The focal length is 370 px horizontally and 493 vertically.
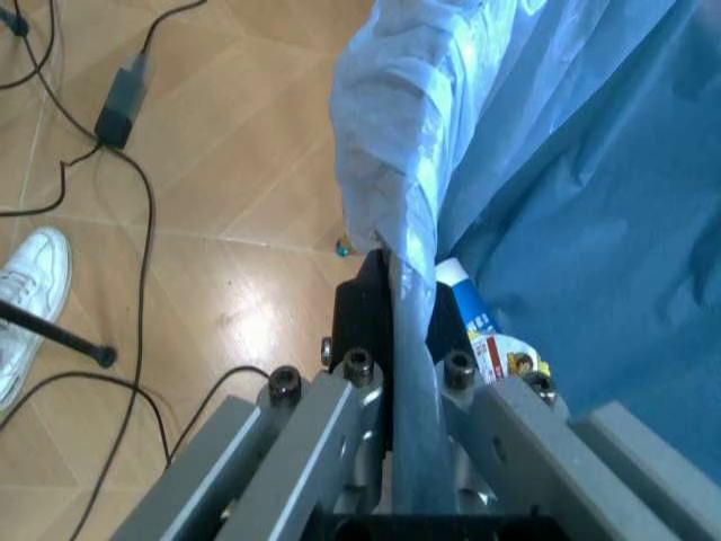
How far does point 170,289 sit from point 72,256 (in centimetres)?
20.0

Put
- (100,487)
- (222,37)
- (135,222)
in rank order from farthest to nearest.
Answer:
(222,37) > (135,222) > (100,487)

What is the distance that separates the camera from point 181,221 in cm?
80.6

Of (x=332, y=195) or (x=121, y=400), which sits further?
(x=332, y=195)

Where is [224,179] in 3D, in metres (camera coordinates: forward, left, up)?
(0.840, 0.309, 0.156)

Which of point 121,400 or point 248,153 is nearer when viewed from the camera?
point 121,400

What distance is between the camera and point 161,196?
806 mm

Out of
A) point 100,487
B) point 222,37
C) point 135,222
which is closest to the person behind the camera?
point 100,487

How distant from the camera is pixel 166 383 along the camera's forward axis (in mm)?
749

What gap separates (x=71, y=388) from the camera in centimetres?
71.4

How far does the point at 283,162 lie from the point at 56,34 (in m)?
0.544

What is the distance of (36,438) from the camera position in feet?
2.261

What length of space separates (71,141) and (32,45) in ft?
0.621

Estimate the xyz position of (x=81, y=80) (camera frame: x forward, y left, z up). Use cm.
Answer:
(81.1, 62.1, 31.8)

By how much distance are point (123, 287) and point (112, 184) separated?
6.94 inches

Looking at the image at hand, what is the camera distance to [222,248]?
814 millimetres

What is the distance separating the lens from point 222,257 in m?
0.811

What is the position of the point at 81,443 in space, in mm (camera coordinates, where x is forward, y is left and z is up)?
(702, 539, -254)

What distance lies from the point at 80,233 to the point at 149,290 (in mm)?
167

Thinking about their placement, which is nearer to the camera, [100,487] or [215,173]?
[100,487]

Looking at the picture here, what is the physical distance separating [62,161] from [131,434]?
46.2 cm

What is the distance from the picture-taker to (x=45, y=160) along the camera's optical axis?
0.771 meters

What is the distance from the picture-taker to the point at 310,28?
0.944 metres
